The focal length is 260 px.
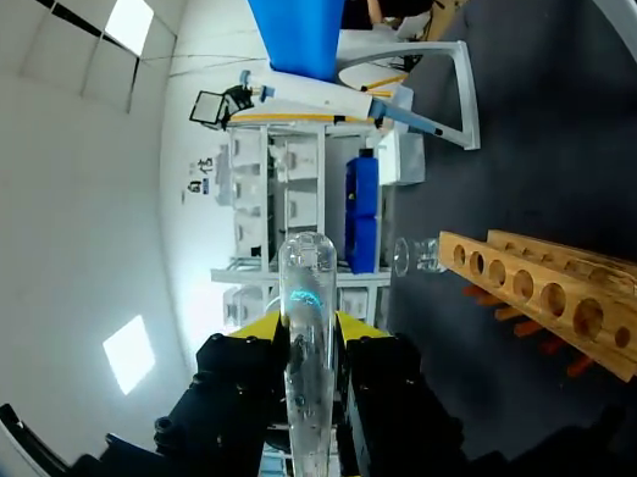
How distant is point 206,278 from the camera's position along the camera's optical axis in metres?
2.492

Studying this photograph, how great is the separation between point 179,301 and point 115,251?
42.14 inches

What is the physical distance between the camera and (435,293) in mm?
435

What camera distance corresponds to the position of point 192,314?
8.462ft

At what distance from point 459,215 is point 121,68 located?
254.8cm

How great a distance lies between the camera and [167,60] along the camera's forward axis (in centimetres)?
197.3

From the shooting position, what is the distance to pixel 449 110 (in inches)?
13.46

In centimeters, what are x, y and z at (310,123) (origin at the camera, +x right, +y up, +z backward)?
(-5.2, 79.1, -165.8)

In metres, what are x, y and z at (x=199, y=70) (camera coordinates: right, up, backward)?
(-1.255, 1.763, -2.079)

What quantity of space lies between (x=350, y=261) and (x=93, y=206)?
2.151 m

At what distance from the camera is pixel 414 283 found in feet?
1.778

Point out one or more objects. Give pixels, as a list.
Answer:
- tube [308, 282]

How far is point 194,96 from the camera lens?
7.021ft

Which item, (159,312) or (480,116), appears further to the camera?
(159,312)

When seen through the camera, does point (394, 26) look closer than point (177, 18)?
Yes

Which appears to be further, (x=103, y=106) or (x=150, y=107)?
(x=150, y=107)

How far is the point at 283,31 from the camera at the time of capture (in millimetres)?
152

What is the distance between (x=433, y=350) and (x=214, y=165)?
7.895 feet
